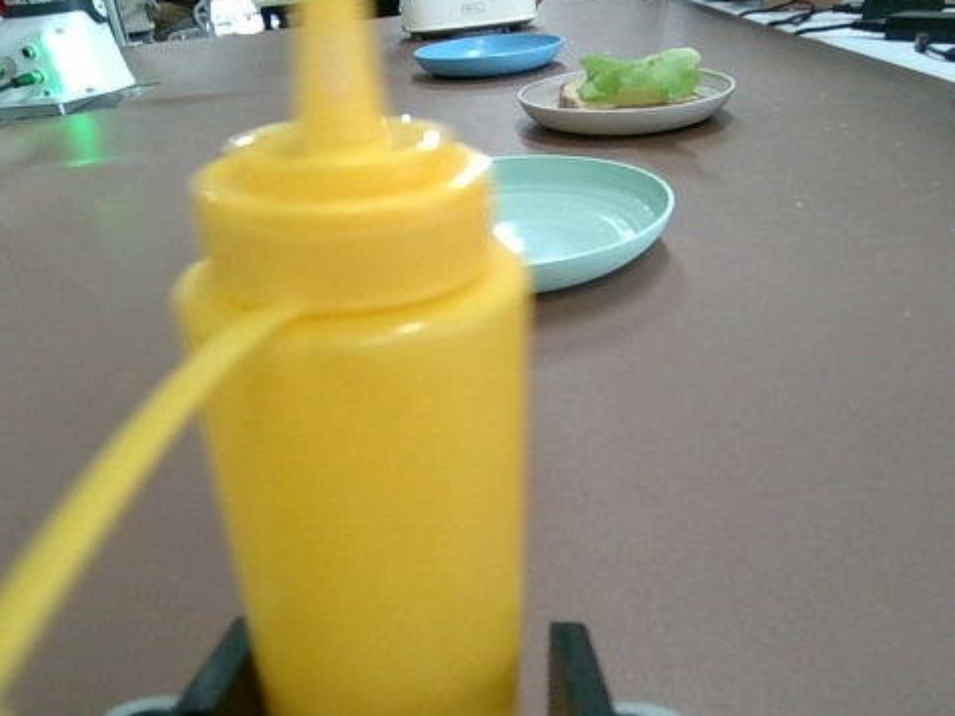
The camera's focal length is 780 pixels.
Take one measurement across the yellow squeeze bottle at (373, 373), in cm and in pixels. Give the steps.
Physical size ≈ 3.6 cm
Edge pixels: (231, 373), (524, 373)
Size in the image = 524 - 231 = 293 px
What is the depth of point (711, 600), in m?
0.222
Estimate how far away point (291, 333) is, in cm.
8.4
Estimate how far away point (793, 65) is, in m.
0.878
